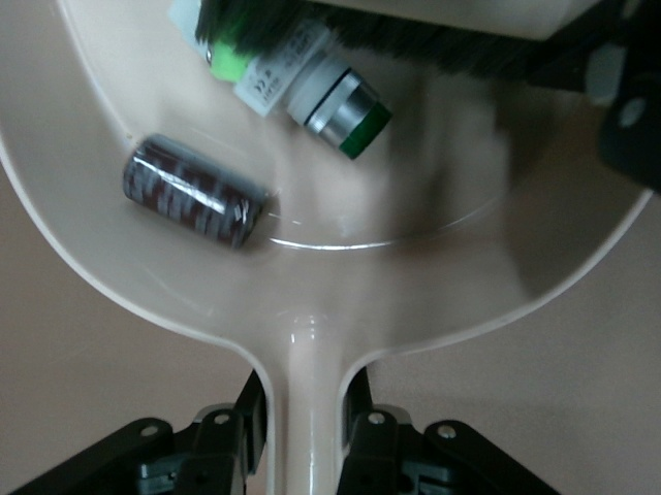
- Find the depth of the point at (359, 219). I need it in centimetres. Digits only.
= 18.7
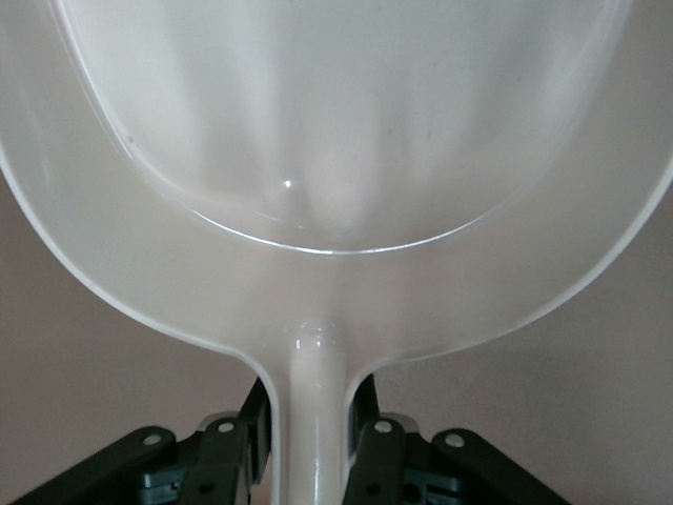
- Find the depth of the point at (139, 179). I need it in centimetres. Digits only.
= 18.2
